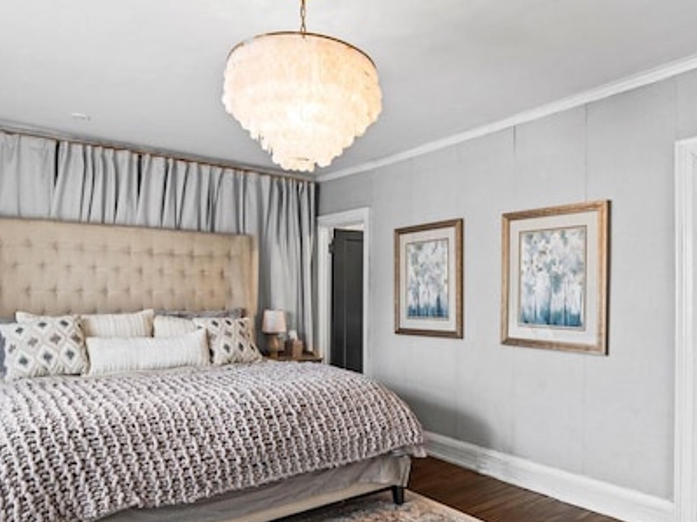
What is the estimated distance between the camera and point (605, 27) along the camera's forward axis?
8.47 feet

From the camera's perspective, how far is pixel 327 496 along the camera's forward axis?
2926 millimetres

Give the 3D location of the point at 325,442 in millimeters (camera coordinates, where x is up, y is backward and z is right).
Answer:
(-919, -2791, -114)

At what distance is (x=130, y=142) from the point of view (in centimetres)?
457

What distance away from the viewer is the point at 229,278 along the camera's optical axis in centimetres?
497

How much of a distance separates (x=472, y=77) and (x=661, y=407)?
80.5 inches

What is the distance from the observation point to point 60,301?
13.8 ft

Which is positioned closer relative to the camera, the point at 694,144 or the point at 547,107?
the point at 694,144

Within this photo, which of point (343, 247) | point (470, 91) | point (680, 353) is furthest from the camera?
point (343, 247)

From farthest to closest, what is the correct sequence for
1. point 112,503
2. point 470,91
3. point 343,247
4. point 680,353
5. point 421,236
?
1. point 343,247
2. point 421,236
3. point 470,91
4. point 680,353
5. point 112,503

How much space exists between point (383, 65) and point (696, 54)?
1544mm

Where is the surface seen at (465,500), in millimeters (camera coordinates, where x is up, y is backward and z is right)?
(-1455, -3311, 711)

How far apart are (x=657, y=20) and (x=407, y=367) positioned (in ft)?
9.68

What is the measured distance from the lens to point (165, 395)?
2.66 m

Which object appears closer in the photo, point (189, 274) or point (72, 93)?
point (72, 93)

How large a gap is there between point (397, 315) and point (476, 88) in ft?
6.61

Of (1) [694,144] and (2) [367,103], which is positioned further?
(1) [694,144]

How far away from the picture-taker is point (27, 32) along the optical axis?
9.02 feet

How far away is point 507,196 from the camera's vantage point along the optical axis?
3822 millimetres

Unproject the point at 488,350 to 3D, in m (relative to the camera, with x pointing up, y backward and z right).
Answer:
(-0.63, -3.89, 0.98)

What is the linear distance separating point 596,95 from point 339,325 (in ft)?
11.4

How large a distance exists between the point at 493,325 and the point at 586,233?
35.8 inches

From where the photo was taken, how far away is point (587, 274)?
3.31 meters
